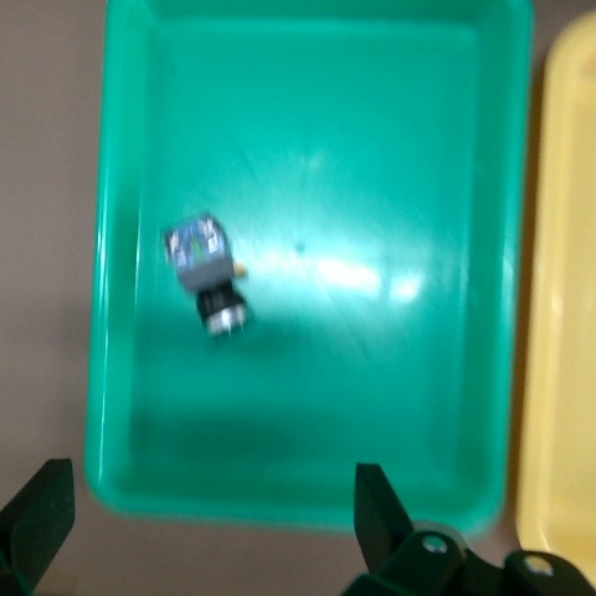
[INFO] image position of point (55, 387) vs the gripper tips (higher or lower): Higher.
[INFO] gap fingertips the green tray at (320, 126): 23 centimetres.
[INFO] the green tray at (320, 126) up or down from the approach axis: Up.
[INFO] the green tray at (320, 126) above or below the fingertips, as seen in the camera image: Above.
